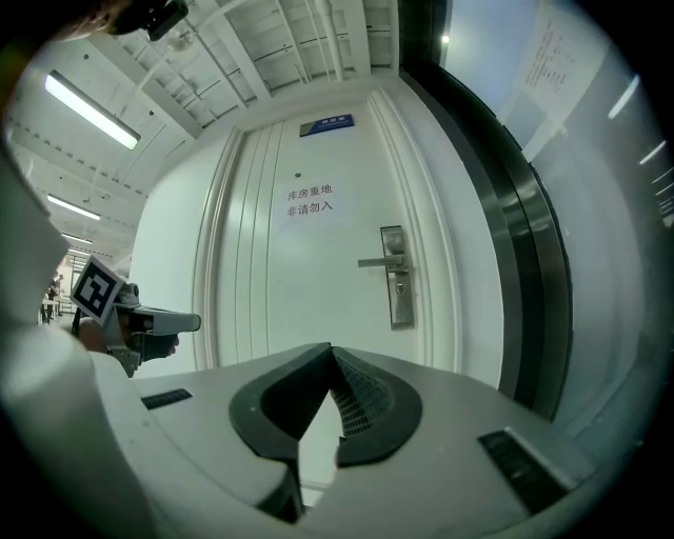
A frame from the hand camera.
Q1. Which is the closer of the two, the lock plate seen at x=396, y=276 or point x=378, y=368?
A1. point x=378, y=368

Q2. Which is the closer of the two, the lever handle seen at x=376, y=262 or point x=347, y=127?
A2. the lever handle seen at x=376, y=262

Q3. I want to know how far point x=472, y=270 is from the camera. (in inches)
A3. 16.5 inches

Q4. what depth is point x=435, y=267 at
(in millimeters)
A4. 433 millimeters

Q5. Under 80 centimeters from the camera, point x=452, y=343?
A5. yes

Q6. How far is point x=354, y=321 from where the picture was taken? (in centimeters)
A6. 48.6 centimeters

